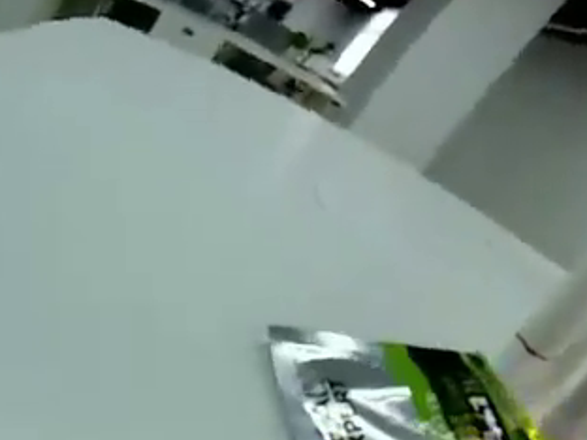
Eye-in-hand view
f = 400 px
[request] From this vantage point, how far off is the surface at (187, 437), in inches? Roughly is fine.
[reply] 3
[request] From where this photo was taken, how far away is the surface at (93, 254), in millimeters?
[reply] 125
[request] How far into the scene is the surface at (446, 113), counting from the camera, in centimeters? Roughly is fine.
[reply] 275
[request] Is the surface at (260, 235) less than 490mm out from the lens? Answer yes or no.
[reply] Yes
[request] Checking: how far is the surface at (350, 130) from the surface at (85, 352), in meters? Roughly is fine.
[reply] 2.74
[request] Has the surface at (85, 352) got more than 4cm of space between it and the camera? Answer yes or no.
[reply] Yes
